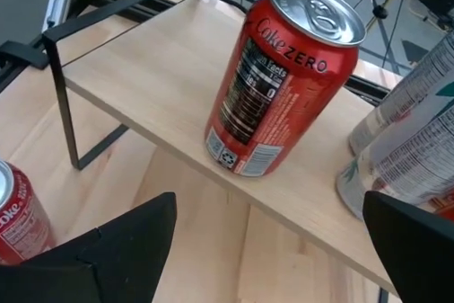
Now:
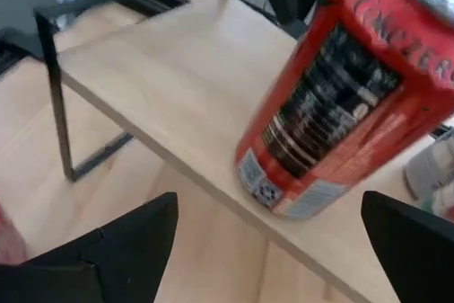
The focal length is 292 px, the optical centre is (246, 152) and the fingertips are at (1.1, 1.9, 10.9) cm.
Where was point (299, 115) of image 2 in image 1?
[237, 99]
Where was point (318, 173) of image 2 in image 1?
[256, 138]
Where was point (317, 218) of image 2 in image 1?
[272, 177]
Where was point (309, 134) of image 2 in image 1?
[245, 112]
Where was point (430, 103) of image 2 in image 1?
[311, 84]
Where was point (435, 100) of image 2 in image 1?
[313, 82]
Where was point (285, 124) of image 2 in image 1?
[231, 107]
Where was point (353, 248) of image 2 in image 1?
[305, 198]
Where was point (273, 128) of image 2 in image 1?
[224, 110]
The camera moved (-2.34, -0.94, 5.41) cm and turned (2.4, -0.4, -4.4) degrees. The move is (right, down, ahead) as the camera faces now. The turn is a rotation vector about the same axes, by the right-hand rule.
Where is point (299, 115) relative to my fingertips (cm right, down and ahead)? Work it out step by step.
In image 1: (237, 99)
Lens distortion: small
Without the rotation = (237, 99) rotated by (-2.4, 0.4, 4.4) degrees = (243, 111)
Disparity in x = 243 − 299 = -56 px
Pixels from centre = 243 − 246 = -3 px
Depth = (focal length × move right − pixels from centre × move ahead) ÷ disparity = (292 × (-2.34) − (-3) × 5.41) ÷ (-56) = (-683.28 − (-16.23)) ÷ (-56) = -667.05 ÷ (-56) = 11.9 cm
Right of the camera = (x − centre x) × depth ÷ focal length = (299 − 246) × 11.9 ÷ 292 = 2.2 cm
Down from the camera = (y − centre y) × depth ÷ focal length = (115 − 152) × 11.9 ÷ 292 = -1.5 cm
Offset = (right, down, depth) − fingertips = (2.2, -1.5, 11.9) − (1.1, 1.9, 10.9) = (1.1, -3.4, 1.0) cm
Is that point where the fingertips would close? no
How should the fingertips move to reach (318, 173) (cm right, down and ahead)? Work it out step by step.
In image 1: (256, 138)
Lens distortion: small
Without the rotation = (256, 138) rotated by (-2.4, 0.4, 4.4) degrees = (259, 151)
Disparity in x = 259 − 318 = -59 px
Pixels from centre = 259 − 246 = 13 px
Depth = (focal length × move right − pixels from centre × move ahead) ÷ disparity = (292 × (-2.34) − 13 × 5.41) ÷ (-59) = (-683.28 − 70.33) ÷ (-59) = -753.61 ÷ (-59) = 12.8 cm
Right of the camera = (x − centre x) × depth ÷ focal length = (318 − 246) × 12.8 ÷ 292 = 3.2 cm
Down from the camera = (y − centre y) × depth ÷ focal length = (173 − 152) × 12.8 ÷ 292 = 0.9 cm
Offset = (right, down, depth) − fingertips = (3.2, 0.9, 12.8) − (1.1, 1.9, 10.9) = (2.1, -1.0, 1.9) cm
Is that point where the fingertips would close? no
